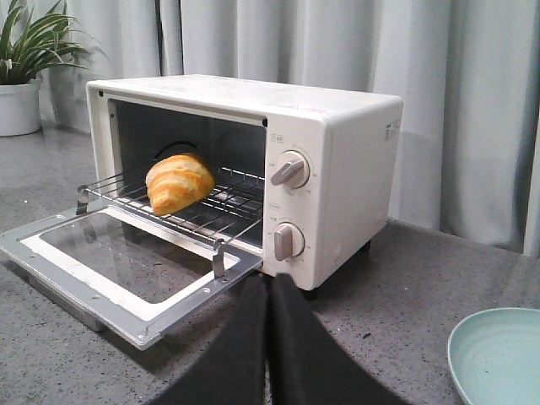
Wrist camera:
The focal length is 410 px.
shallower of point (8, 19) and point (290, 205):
Point (290, 205)
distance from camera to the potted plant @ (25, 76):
107.8 centimetres
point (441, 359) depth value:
38.0 centimetres
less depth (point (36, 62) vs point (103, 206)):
Point (103, 206)
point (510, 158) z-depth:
56.0 centimetres
